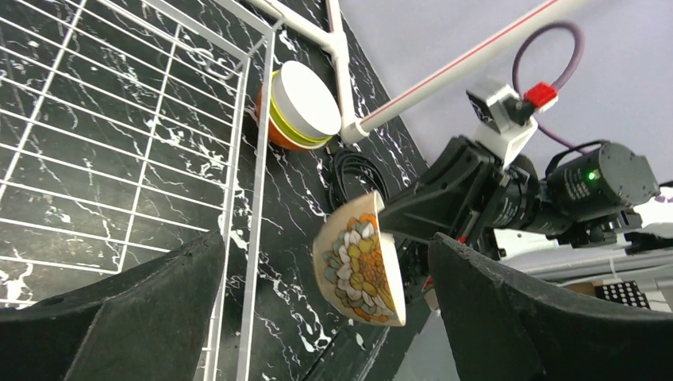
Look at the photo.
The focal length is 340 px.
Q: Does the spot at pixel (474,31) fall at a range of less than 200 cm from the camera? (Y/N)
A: Y
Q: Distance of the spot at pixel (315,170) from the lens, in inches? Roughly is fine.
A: 21 in
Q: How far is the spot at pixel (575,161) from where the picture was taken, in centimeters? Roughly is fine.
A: 30 cm
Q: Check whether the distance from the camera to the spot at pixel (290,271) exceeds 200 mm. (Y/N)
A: Y
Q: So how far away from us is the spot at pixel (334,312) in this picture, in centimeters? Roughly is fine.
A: 47 cm
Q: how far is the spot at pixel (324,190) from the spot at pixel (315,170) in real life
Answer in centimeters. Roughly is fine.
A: 3 cm
